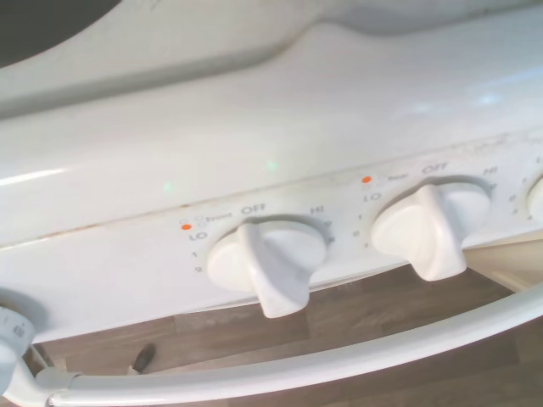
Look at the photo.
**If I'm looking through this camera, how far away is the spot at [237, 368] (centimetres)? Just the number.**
30.1

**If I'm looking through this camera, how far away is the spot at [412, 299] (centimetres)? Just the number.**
105.4

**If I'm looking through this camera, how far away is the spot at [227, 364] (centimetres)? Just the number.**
103.6

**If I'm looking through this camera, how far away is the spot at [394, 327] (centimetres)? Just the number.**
104.8

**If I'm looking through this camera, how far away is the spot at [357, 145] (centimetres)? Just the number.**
17.1

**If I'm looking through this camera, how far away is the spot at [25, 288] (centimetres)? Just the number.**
20.6

